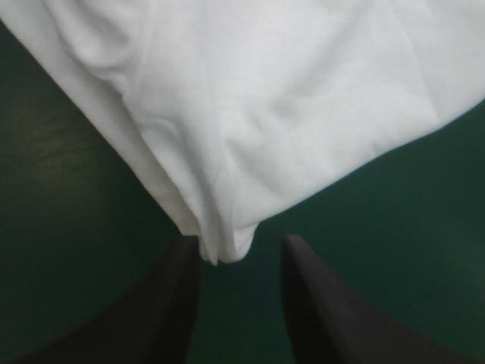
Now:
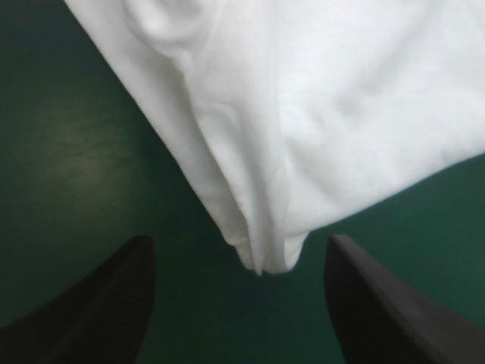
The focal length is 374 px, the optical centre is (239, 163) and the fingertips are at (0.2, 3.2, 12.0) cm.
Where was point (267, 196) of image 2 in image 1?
[213, 197]
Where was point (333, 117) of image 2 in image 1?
[270, 119]
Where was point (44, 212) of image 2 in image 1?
[5, 221]
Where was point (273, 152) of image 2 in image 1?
[213, 158]
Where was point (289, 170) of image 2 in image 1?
[233, 170]
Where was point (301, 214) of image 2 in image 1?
[248, 208]
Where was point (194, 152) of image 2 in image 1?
[145, 157]
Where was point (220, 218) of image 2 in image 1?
[175, 215]
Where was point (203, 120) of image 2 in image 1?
[145, 133]
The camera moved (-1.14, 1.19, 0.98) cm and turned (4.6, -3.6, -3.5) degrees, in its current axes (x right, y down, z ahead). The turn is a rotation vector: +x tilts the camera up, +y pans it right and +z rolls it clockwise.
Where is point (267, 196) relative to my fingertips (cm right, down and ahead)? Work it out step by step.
In image 1: (213, 197)
Lens distortion: small
With the camera's turn undone = (213, 197) rotated by (-4.6, 3.6, 3.5) degrees = (233, 226)
Disparity in x = 233 - 267 = -34 px
Pixels from centre = 233 - 239 = -6 px
Depth = (focal length * move right - pixels from centre * move ahead) / disparity = (374 * (-1.14) - (-6) * 0.98) / (-34) = (-426.36 - (-5.88)) / (-34) = -420.48 / (-34) = 12.4 cm
Right of the camera = (x - centre x) * depth / focal length = (267 - 239) * 12.4 / 374 = 0.9 cm
Down from the camera = (y - centre y) * depth / focal length = (196 - 163) * 12.4 / 374 = 1.1 cm
Offset = (right, down, depth) - fingertips = (0.9, 1.1, 12.4) - (0.2, 3.2, 12.0) = (0.7, -2.1, 0.4) cm
Between the fingers? maybe
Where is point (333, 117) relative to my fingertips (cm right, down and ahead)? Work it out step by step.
In image 1: (270, 119)
Lens distortion: small
With the camera's turn undone = (270, 119) rotated by (-4.6, 3.6, 3.5) degrees = (295, 152)
Disparity in x = 295 - 333 = -38 px
Pixels from centre = 295 - 239 = 56 px
Depth = (focal length * move right - pixels from centre * move ahead) / disparity = (374 * (-1.14) - 56 * 0.98) / (-38) = (-426.36 - 54.88) / (-38) = -481.24 / (-38) = 12.7 cm
Right of the camera = (x - centre x) * depth / focal length = (333 - 239) * 12.7 / 374 = 3.2 cm
Down from the camera = (y - centre y) * depth / focal length = (117 - 163) * 12.7 / 374 = -1.6 cm
Offset = (right, down, depth) - fingertips = (3.2, -1.6, 12.7) - (0.2, 3.2, 12.0) = (3.0, -4.8, 0.7) cm
Between the fingers? no
